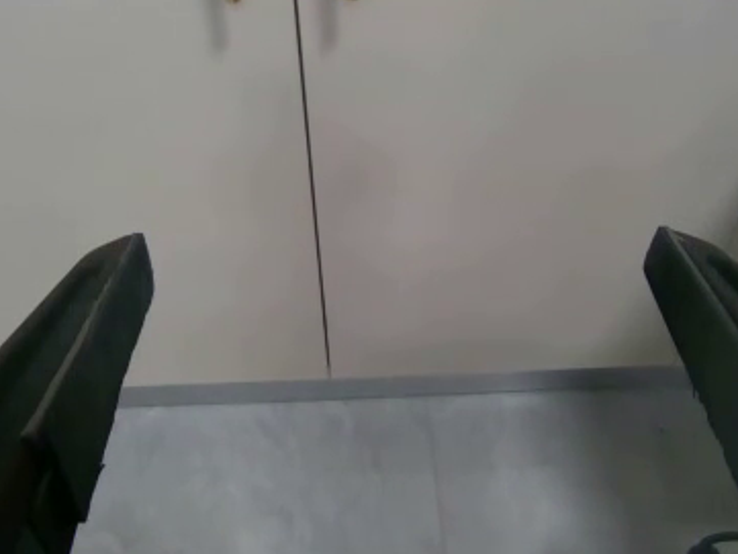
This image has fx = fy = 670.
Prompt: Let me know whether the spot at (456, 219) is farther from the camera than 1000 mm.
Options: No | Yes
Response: No

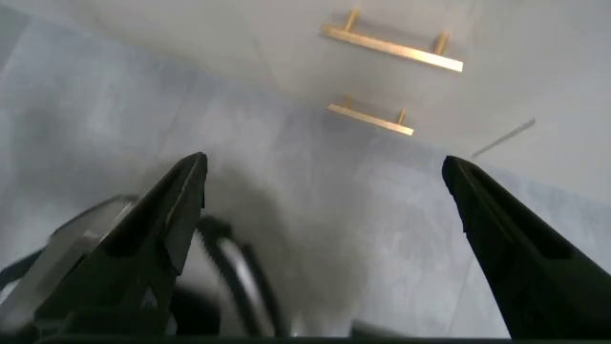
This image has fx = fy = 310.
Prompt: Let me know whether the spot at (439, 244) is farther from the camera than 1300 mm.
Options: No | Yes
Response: No

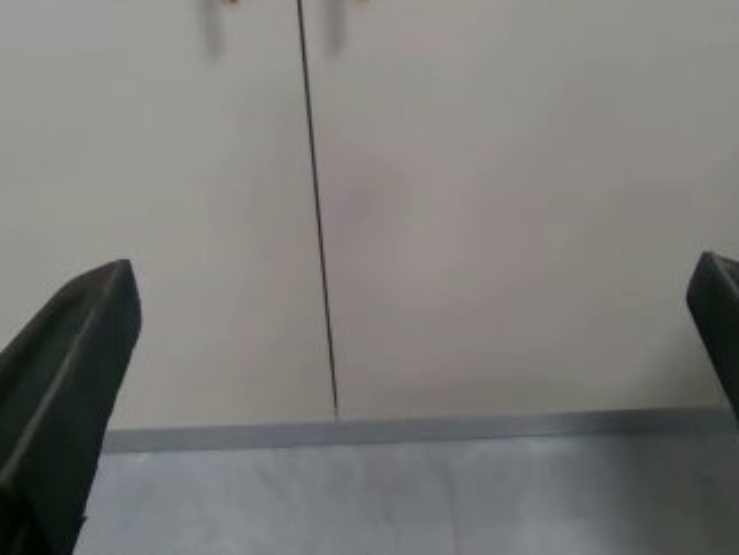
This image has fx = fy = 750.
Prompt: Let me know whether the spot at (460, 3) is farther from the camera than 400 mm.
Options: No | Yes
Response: Yes

